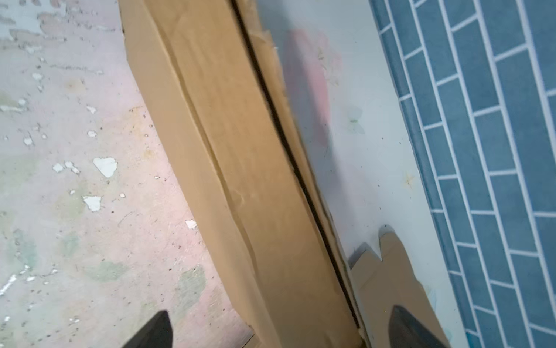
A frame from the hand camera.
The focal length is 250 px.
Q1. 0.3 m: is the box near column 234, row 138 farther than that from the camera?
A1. no

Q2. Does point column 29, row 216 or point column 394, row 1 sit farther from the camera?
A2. point column 394, row 1

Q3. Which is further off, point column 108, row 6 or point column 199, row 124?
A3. point column 108, row 6

